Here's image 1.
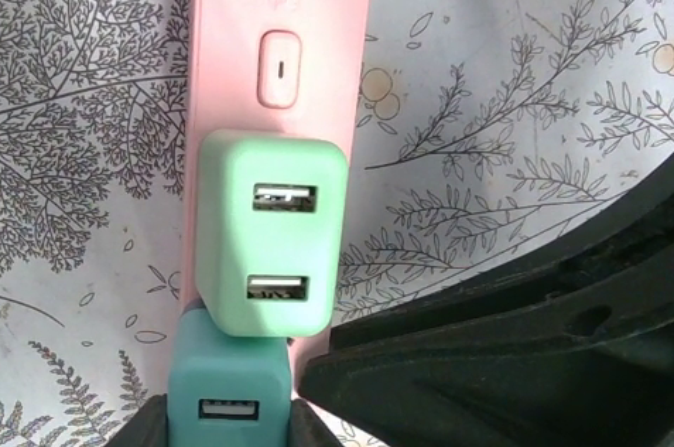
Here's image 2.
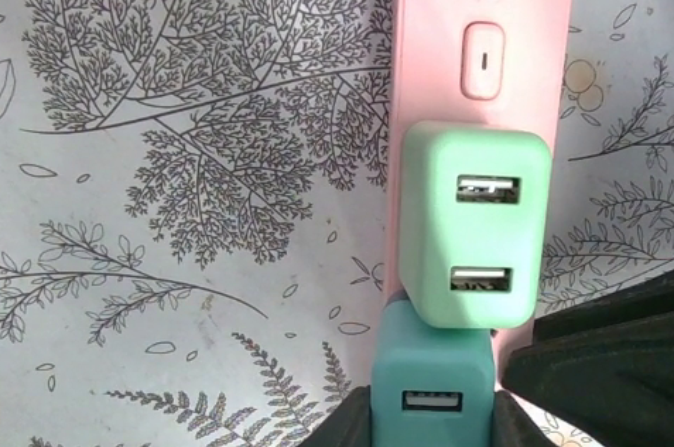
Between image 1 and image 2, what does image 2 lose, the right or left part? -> right
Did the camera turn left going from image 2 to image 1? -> no
